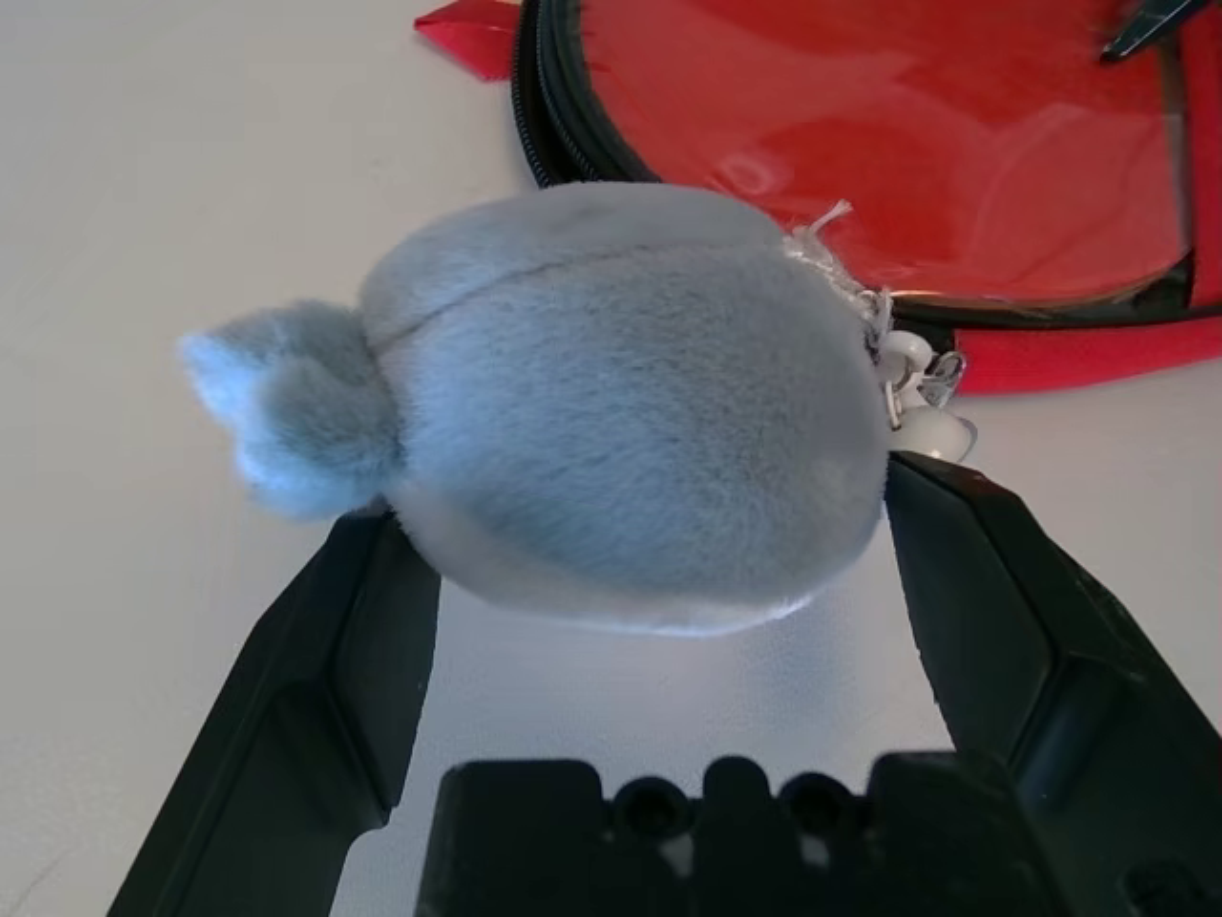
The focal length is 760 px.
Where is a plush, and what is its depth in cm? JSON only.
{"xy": [608, 402], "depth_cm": 9.3}
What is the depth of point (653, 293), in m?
0.097
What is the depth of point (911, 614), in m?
0.109
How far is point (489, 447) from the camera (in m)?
0.094
